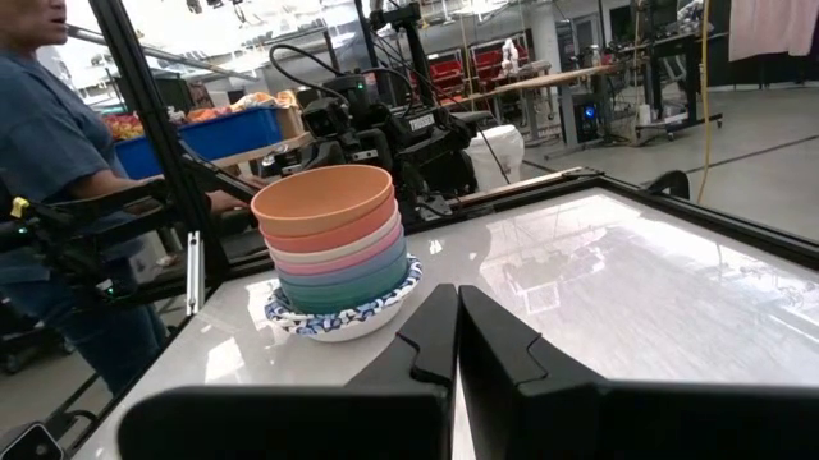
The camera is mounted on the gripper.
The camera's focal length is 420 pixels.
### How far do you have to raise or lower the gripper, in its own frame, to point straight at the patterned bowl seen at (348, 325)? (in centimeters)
Down: 19.4 cm.

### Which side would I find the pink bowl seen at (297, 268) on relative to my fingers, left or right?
Left.

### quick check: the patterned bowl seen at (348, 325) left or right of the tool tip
Left.

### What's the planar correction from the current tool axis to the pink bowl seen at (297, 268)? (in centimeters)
Left: 12.9 cm / down: 13.0 cm.

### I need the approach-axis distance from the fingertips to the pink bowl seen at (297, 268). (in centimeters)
About 29.2 cm.

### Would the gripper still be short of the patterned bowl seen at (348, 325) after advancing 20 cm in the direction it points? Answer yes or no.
Yes.

